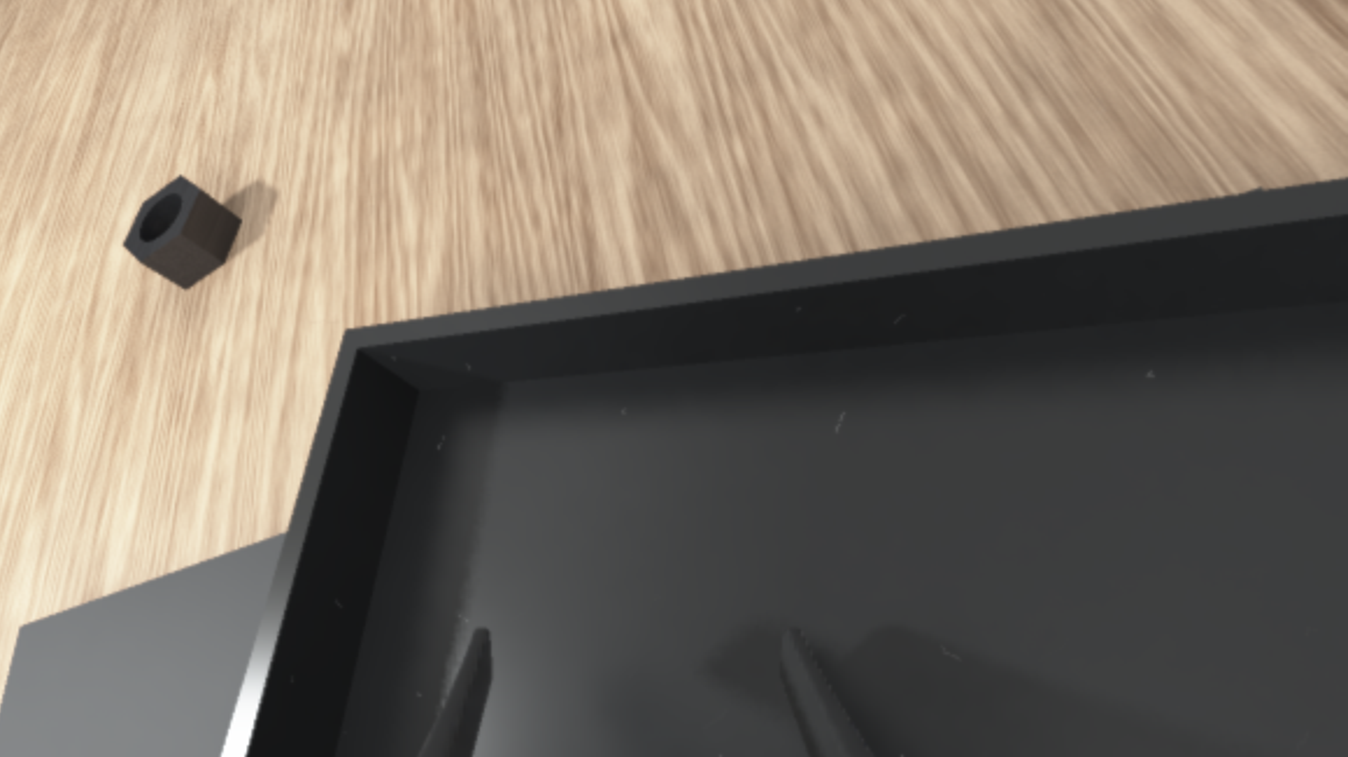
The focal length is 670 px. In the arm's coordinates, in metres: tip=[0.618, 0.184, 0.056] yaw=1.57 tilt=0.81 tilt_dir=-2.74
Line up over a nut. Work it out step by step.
Nut: pixel (189, 238)
Going straight down, the gripper lands at: (668, 660)
Offset right in the image ≈ -0.189 m
Offset up in the image ≈ 0.167 m
Image right, in the arm's axes = (cos(yaw), sin(yaw)) = (cos(1.57), sin(1.57)) = (0.001, 1.000)
Image up, in the arm's axes = (-sin(yaw), cos(yaw)) = (-1.000, 0.001)
Move = offset right × image right + offset up × image up = -0.189 × (0.001, 1.000) + 0.167 × (-1.000, 0.001) = (-0.167, -0.189) m
New position = tip + move = (0.618, 0.184) + (-0.167, -0.189) = (0.451, -0.005) m
Distance to move = √((-0.167)² + (-0.189)²) = 0.252 m
Lined up before the move (within 0.02 m)? 0.252 ≥ 0.02, so no
